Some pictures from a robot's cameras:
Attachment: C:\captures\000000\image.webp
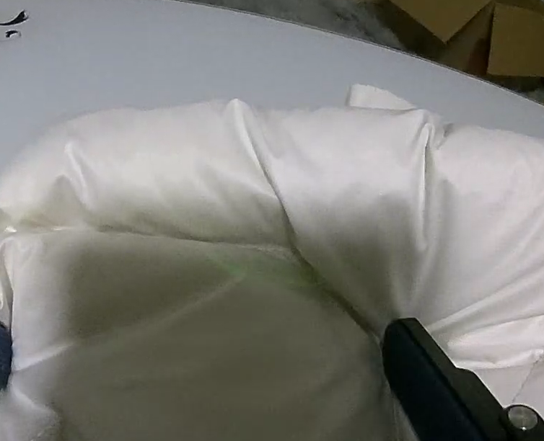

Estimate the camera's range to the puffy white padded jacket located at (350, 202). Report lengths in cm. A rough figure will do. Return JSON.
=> {"answer_cm": 13}
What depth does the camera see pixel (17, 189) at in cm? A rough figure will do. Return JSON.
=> {"answer_cm": 13}
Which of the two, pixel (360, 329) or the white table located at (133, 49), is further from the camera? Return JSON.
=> {"answer": "white table located at (133, 49)"}
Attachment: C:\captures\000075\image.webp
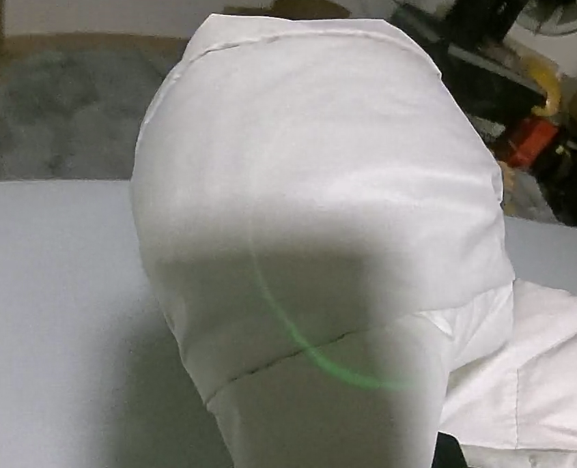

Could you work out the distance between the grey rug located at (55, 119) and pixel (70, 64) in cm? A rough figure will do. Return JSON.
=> {"answer_cm": 33}
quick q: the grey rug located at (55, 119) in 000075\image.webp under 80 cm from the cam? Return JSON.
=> {"answer": false}
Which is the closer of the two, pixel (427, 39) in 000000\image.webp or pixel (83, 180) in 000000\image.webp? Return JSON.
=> {"answer": "pixel (83, 180) in 000000\\image.webp"}
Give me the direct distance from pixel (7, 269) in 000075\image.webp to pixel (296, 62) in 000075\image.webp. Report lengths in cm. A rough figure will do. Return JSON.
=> {"answer_cm": 29}
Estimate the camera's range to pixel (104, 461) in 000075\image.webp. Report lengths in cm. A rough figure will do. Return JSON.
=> {"answer_cm": 21}
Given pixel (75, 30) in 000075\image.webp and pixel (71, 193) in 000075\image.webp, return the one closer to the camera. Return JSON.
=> {"answer": "pixel (71, 193) in 000075\\image.webp"}
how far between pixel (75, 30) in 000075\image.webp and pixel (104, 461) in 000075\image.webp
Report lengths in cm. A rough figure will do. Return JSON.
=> {"answer_cm": 151}
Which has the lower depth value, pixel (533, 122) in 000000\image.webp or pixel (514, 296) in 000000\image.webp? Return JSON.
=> {"answer": "pixel (514, 296) in 000000\\image.webp"}
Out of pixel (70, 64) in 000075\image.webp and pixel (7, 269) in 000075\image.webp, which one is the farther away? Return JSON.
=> {"answer": "pixel (70, 64) in 000075\\image.webp"}
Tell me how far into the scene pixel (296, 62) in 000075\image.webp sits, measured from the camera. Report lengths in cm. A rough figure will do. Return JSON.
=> {"answer_cm": 11}
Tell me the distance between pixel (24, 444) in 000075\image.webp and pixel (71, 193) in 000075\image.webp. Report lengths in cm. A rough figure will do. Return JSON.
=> {"answer_cm": 22}
